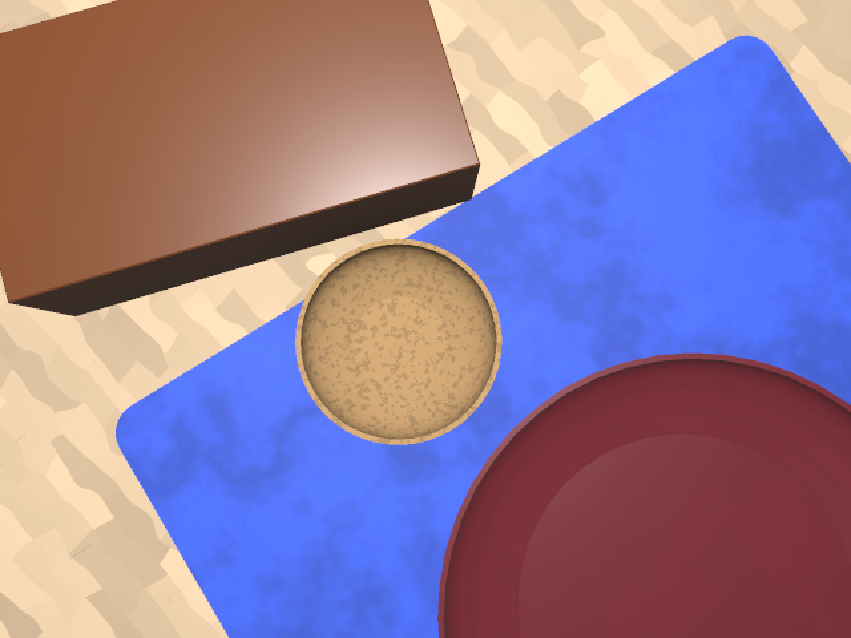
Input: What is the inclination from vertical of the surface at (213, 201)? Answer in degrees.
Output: 90
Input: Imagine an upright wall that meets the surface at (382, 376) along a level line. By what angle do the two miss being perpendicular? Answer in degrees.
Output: 0
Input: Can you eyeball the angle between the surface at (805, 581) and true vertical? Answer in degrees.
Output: 90
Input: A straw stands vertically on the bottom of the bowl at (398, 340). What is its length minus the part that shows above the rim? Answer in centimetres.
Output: 2.9
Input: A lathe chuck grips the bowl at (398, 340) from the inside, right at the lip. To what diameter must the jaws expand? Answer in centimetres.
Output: 10.5
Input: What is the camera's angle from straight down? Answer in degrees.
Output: 5
